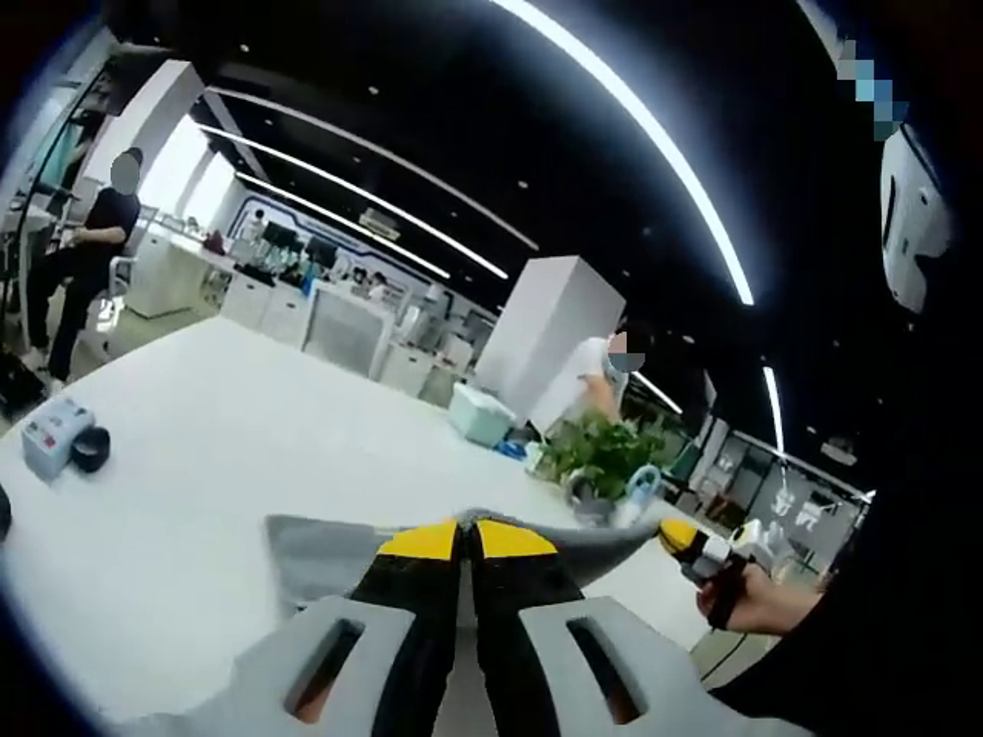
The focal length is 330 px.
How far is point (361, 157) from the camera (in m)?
3.44
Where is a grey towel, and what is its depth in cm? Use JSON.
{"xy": [315, 547], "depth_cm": 28.6}
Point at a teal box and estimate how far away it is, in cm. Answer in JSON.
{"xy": [479, 415], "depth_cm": 104.6}
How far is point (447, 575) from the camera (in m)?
0.07
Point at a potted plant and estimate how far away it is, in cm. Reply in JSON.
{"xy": [599, 452], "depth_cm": 88.3}
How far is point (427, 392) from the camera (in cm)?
307.5
